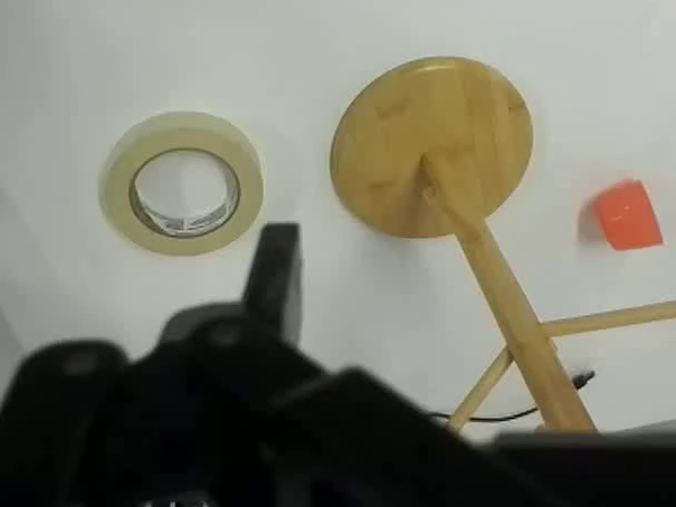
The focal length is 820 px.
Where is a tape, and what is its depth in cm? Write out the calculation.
Location: (174, 130)
Opposite edges: (101, 183), (262, 183)
Size in the image = 262 - 101 = 161 px
Real size ~ 11.9 cm
Depth = focal length * real size / size in the image = 820 * 11.9 / 161 = 60.6 cm
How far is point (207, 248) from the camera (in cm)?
65.5
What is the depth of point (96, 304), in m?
0.68
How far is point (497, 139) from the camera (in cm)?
64.7
